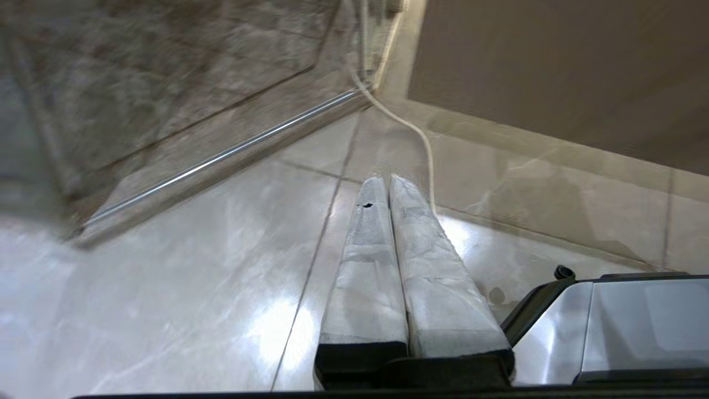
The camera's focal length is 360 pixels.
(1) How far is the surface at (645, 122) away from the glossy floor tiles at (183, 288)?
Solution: 69.1 centimetres
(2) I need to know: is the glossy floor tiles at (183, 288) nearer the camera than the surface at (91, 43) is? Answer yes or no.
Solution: yes
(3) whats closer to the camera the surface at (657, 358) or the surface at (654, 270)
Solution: the surface at (657, 358)
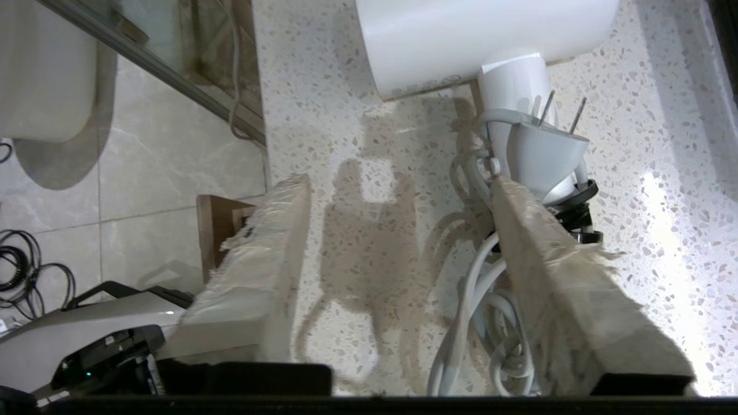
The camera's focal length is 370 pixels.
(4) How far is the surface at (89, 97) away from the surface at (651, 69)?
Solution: 150.4 centimetres
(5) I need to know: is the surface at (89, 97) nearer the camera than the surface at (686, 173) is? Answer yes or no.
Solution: no
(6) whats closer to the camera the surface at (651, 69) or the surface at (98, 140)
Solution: the surface at (651, 69)
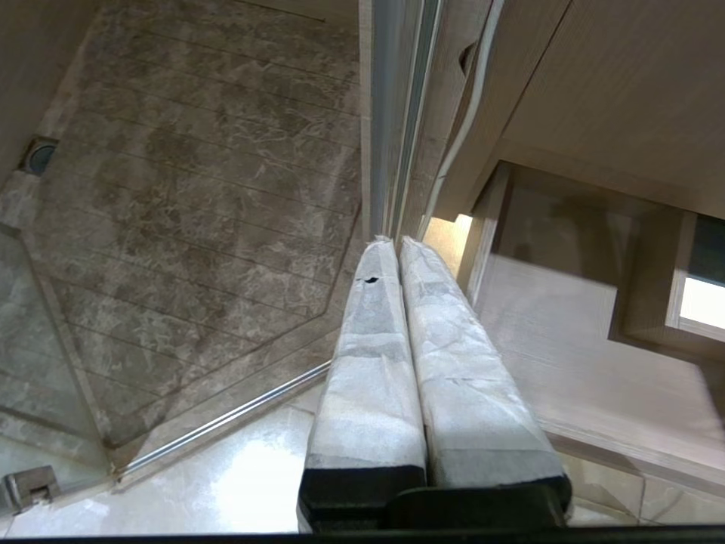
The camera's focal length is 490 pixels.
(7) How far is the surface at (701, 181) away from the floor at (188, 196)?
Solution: 92.3 centimetres
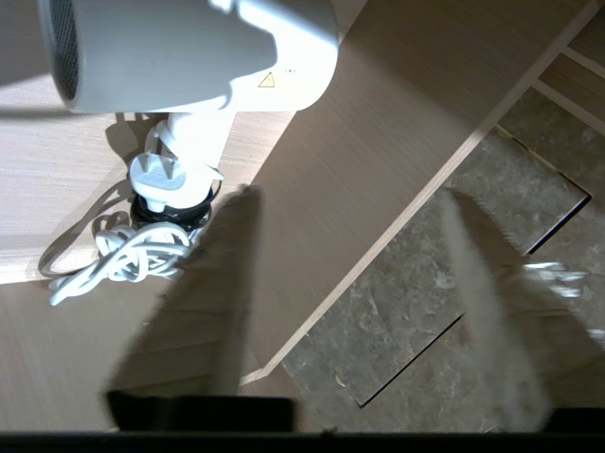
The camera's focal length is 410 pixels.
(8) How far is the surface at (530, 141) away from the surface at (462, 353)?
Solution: 18.3 centimetres
